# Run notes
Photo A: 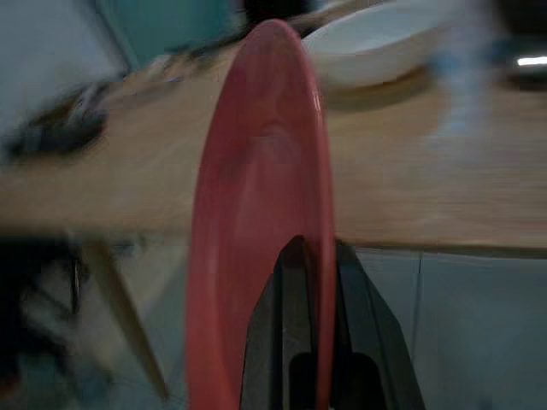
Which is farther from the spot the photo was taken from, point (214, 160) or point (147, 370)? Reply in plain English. Point (147, 370), by depth.
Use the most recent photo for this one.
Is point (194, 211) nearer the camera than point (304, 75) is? no
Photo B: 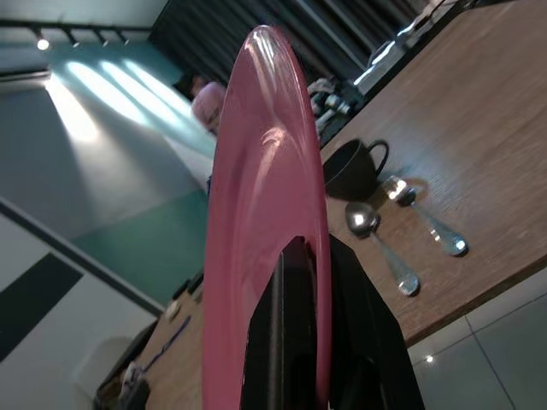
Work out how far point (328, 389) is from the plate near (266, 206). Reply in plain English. About 4.5 inches, straight-line.
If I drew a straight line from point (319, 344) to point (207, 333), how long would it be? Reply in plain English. 6.1 inches
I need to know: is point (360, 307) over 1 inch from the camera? yes
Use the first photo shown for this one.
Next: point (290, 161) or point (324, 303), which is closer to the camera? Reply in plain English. Point (324, 303) is the nearer one.
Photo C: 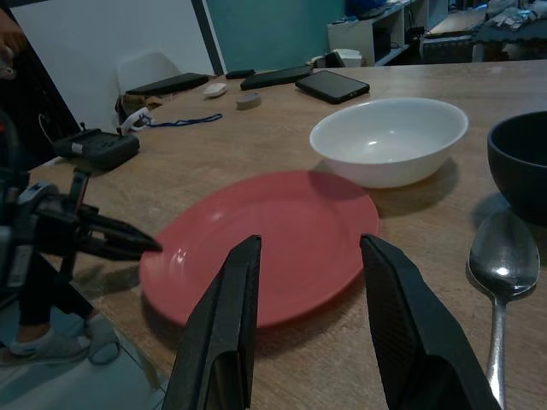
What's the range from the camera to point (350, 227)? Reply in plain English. Estimated at 11.5 inches.
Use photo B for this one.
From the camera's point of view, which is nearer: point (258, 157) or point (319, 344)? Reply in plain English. Point (319, 344), it seems.
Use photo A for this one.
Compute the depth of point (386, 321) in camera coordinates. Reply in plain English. It's roughly 2.8 inches from the lens.
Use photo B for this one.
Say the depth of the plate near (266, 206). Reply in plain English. About 6.8 inches.
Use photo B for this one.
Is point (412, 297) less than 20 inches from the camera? yes
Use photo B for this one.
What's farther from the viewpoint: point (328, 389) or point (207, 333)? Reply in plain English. The more distant is point (207, 333).
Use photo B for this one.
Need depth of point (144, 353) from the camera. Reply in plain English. The depth is 37.7 inches.
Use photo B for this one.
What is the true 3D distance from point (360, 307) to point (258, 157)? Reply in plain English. Straight line: 4.8 inches.
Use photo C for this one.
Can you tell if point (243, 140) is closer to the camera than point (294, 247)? no
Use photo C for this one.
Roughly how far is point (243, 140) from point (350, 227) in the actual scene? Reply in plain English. Roughly 11.9 inches in a straight line.
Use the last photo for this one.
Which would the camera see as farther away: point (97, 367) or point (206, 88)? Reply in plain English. Point (97, 367) is further.
